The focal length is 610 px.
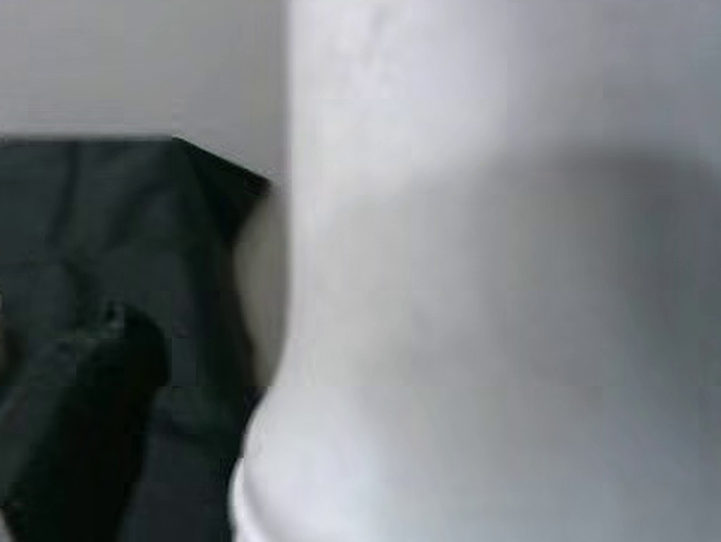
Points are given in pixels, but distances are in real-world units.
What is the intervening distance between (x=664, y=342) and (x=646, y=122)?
2.2 centimetres

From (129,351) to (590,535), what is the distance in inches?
2.42

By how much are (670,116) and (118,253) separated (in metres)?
0.34

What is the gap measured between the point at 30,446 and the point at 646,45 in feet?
0.24

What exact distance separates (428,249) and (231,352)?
25.1cm

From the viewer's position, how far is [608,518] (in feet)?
0.19

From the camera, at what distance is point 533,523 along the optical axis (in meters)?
0.06

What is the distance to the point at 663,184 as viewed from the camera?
0.06 m

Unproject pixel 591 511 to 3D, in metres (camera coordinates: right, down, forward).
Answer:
(0.021, 0.022, 0.057)

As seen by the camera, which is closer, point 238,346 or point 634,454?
point 634,454

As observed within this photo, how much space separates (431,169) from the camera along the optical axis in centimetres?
5.5

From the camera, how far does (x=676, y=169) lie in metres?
0.06

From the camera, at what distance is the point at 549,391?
0.188ft

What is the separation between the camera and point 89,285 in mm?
327

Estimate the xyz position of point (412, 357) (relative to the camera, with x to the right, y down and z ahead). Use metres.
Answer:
(0.005, 0.008, 0.056)

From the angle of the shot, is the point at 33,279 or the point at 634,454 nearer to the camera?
the point at 634,454

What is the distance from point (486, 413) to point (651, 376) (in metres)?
0.02

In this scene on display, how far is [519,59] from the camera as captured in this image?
0.06 metres

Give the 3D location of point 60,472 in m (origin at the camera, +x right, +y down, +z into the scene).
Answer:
(-0.032, 0.022, 0.063)

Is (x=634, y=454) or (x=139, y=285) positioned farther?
(x=139, y=285)

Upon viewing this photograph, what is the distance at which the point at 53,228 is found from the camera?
1.219ft
